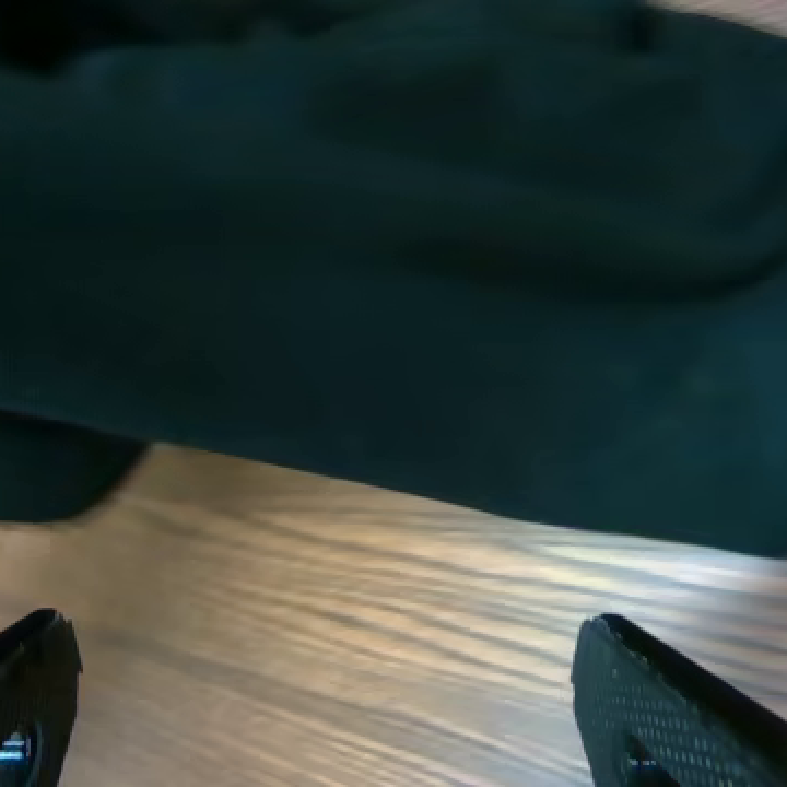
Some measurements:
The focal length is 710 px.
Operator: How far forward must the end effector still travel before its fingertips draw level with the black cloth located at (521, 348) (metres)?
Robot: Around 0.151 m forward.
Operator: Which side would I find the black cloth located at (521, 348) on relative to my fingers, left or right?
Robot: Right, judging by the image.
